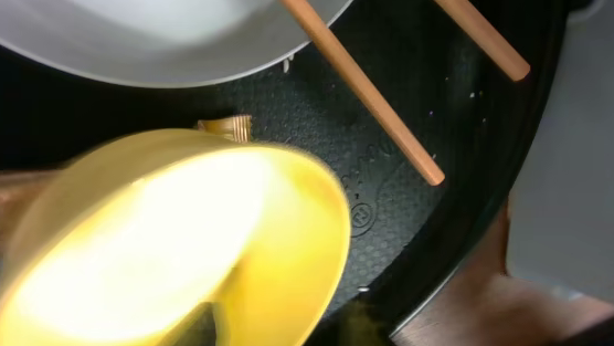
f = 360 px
Give the fingertip-relative position of the round tray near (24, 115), gripper frame. Answer in a sentence. The fingertips need to go 9.7 cm to the left, 4.0 cm up and 6.0 cm forward.
